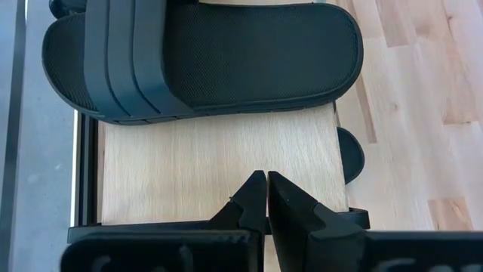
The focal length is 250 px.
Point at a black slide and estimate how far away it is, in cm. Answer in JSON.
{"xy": [153, 60], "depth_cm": 15.6}
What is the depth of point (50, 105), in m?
1.49
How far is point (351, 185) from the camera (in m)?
0.33
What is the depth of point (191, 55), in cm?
19.1
